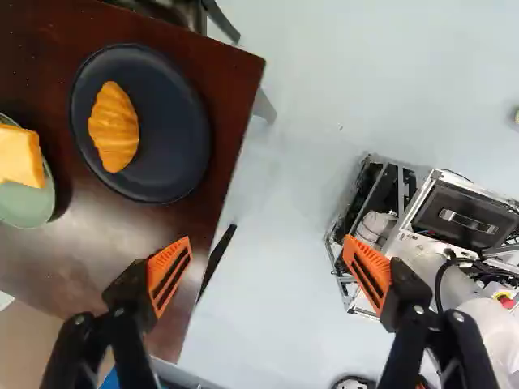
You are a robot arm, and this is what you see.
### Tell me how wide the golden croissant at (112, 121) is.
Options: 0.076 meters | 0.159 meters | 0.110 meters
0.076 meters

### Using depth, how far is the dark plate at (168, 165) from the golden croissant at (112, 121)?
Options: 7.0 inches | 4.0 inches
4.0 inches

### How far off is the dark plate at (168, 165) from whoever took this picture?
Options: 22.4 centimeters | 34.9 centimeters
34.9 centimeters

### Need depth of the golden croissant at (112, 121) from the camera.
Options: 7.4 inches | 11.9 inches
11.9 inches

